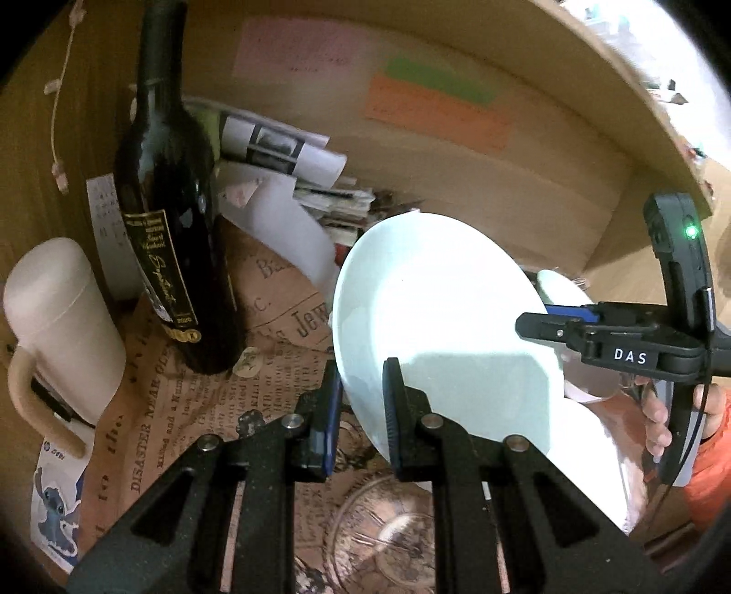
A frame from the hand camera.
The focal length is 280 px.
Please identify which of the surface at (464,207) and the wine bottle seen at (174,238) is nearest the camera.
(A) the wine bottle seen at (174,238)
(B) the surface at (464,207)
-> A
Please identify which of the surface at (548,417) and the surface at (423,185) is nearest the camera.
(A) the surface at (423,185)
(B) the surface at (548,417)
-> B
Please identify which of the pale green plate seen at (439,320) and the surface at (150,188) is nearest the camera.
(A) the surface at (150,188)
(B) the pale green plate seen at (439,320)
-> A
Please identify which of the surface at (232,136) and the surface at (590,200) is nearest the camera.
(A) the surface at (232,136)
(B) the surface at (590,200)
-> A
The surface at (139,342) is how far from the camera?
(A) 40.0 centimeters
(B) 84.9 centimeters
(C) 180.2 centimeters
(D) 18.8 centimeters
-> D
